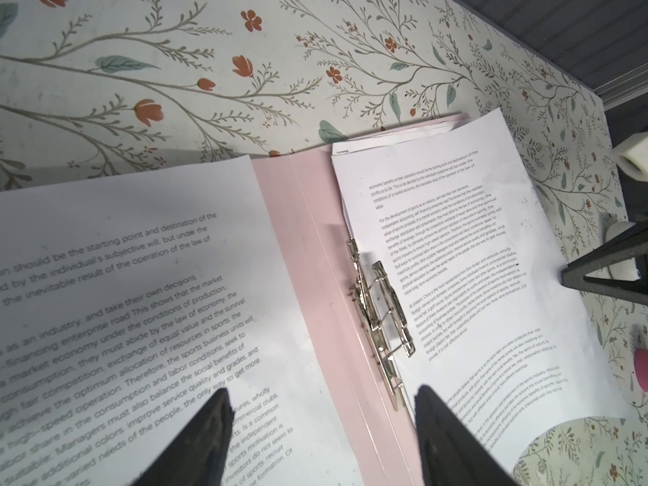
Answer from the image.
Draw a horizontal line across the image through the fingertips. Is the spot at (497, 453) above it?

Nope.

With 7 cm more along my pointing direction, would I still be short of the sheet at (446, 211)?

Yep.

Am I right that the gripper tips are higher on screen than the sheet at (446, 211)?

Nope.

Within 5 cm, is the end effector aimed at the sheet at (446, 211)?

Nope.

